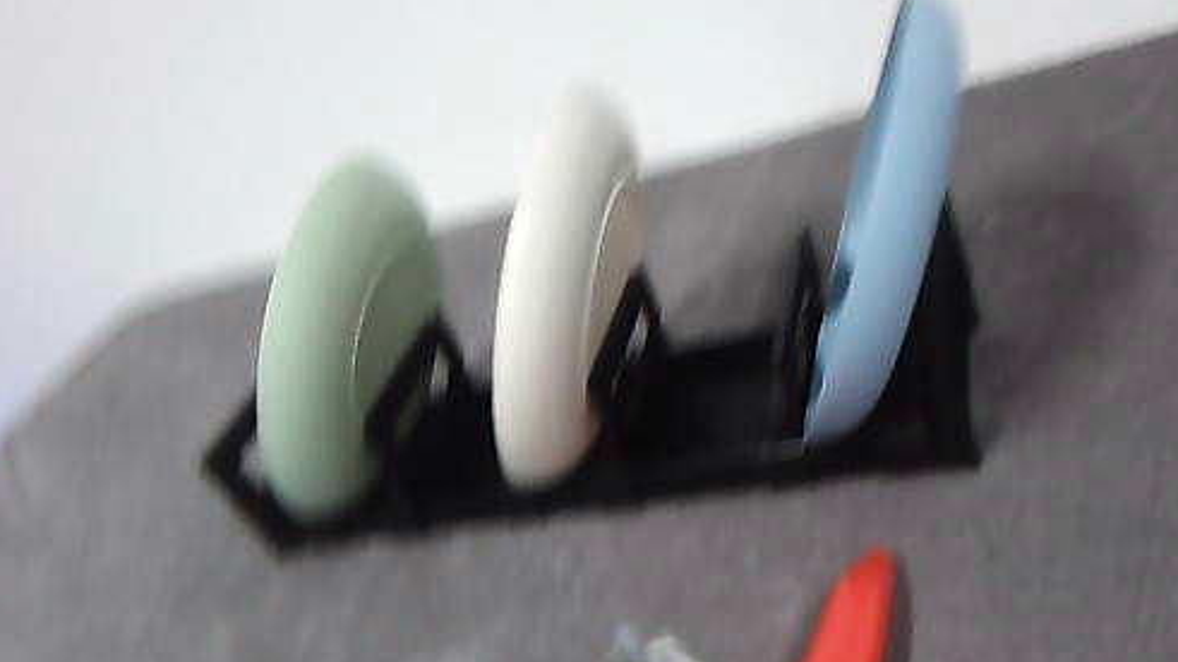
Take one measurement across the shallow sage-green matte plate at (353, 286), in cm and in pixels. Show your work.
Real size: about 16.7 cm
Opposite edges: (278, 500), (397, 181)
Size in the image = sqrt((397 - 278)^2 + (500 - 181)^2) = 340 px
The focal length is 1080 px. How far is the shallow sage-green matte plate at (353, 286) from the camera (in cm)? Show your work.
Depth = focal length * real size / size in the image = 1080 * 16.7 / 340 = 53.0 cm
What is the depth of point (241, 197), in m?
0.968
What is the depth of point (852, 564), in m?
0.456
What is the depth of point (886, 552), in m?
0.444
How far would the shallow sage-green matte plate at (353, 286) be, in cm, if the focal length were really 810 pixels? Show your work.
Depth = focal length * real size / size in the image = 810 * 16.7 / 340 = 39.8 cm
